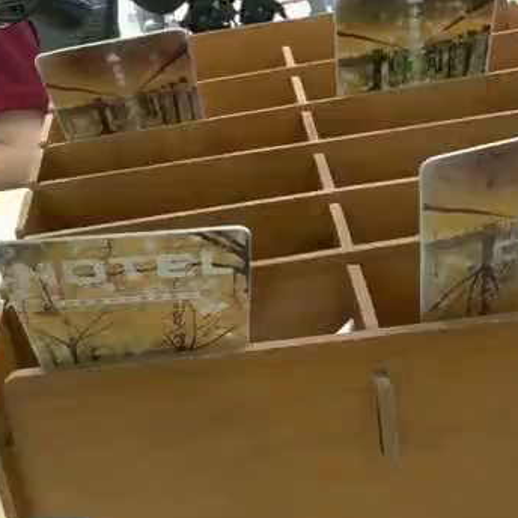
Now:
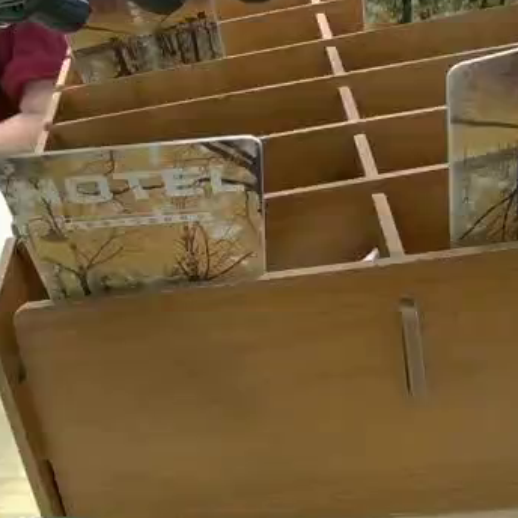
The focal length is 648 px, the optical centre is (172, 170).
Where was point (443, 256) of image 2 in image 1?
[414, 330]
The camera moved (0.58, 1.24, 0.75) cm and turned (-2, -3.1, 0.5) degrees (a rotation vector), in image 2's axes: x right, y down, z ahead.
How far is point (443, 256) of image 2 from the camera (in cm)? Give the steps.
In image 1: (414, 330)
Lens distortion: small
Corrected for the turn = (414, 330) rotated by (2, 3.1, -0.5) degrees = (454, 307)
Shift in y = 307 - 256 = 51 px
Pixels from centre = 307 - 170 = 137 px
Depth = (focal length · move down - pixels from centre · move ahead) / shift = (648 · 1.24 - 137 · 0.75) / 51 = (803.52 - 102.75) / 51 = 700.77 / 51 = 13.7 cm
